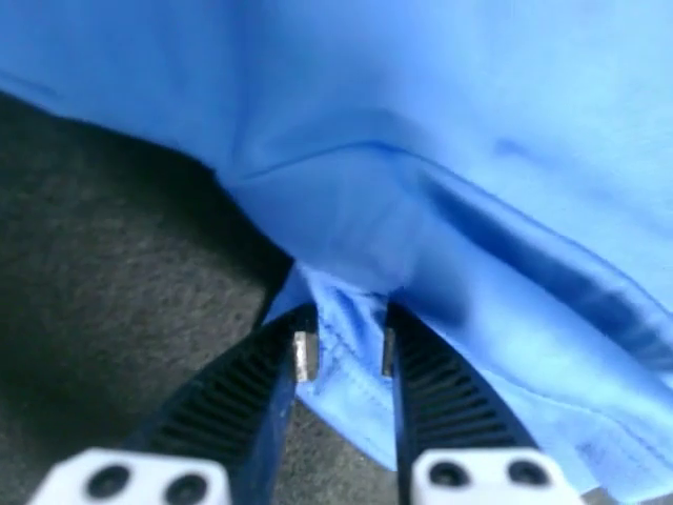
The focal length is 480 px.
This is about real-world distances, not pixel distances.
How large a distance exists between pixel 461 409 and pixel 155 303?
0.292 feet

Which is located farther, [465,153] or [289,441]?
[289,441]

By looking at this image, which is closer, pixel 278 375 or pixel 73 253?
pixel 278 375

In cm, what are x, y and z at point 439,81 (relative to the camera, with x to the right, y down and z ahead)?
(2.4, -3.7, 10.8)

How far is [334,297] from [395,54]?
2.44 inches

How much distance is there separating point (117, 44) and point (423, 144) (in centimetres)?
7.3

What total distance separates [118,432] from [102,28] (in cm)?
11.9

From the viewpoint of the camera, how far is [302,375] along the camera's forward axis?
121 mm

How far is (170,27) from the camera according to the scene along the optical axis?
106mm

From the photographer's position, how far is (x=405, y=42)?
0.105 meters

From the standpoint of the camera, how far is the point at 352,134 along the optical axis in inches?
4.49

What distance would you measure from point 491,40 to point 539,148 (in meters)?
0.028

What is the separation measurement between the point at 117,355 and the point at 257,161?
0.246 feet

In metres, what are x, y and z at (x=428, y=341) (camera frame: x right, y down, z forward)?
(0.023, 0.022, 0.112)

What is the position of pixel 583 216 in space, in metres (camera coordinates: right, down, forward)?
(0.062, -0.007, 0.119)

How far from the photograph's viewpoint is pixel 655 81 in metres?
0.107

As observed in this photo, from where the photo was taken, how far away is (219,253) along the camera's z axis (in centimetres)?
13.1

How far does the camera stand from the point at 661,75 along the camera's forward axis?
10.7 cm

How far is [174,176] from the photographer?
0.404ft

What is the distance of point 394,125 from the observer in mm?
113

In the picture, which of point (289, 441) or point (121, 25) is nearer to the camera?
point (121, 25)
